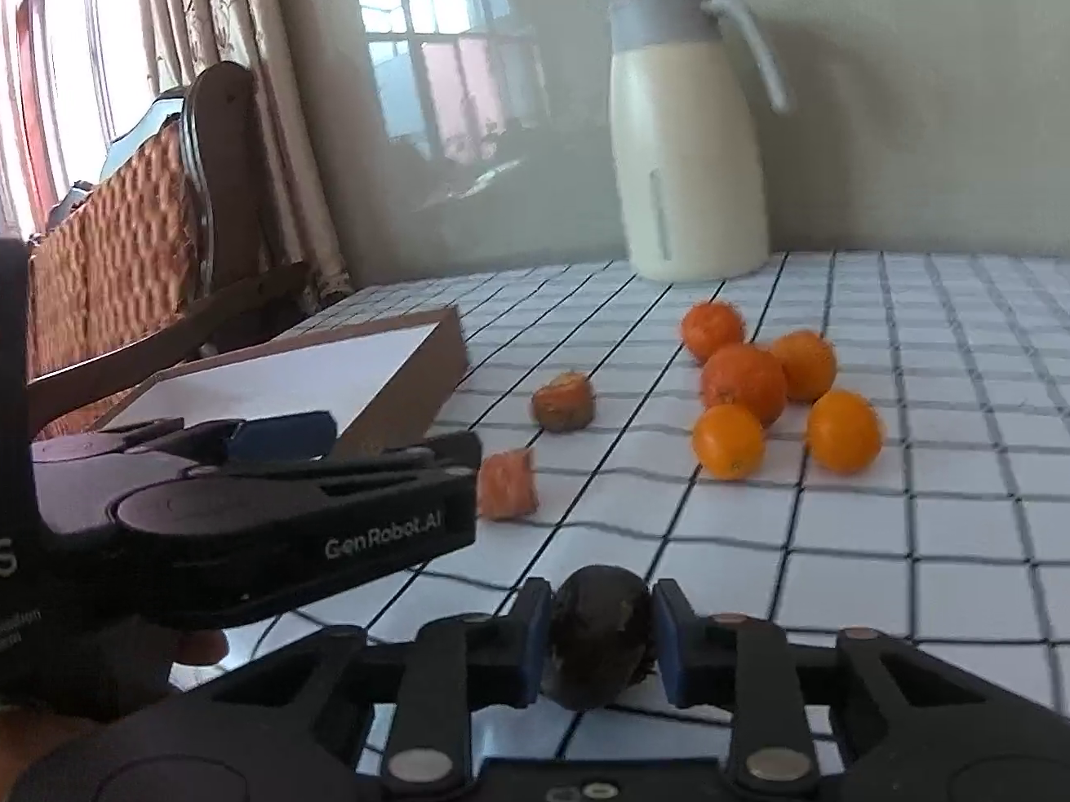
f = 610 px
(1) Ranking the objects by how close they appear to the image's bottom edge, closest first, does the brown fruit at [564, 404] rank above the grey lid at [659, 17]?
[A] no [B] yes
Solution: B
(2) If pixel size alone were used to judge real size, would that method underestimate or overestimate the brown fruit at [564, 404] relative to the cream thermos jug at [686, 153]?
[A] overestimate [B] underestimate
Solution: A
